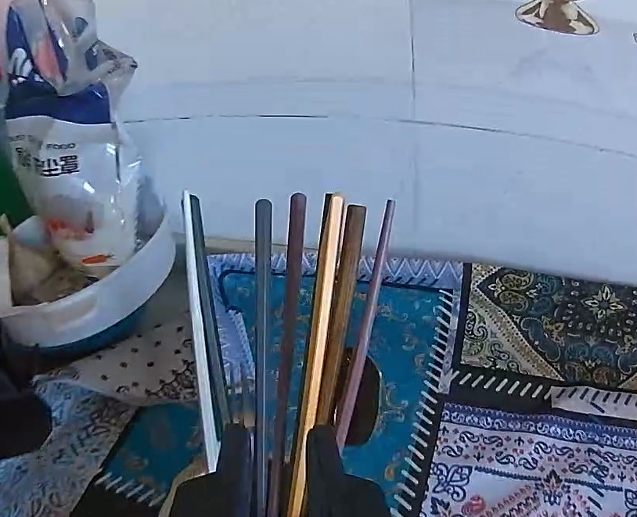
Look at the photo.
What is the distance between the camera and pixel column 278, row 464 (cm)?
It's about 21.2 centimeters away.
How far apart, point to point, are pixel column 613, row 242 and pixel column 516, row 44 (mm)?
roughly 168 millimeters
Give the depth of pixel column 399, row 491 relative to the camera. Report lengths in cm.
Roughly 28.8 centimeters.
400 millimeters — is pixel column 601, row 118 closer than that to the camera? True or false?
True.
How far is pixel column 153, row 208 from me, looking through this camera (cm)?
39.2 centimeters.
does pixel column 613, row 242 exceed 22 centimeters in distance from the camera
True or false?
True.
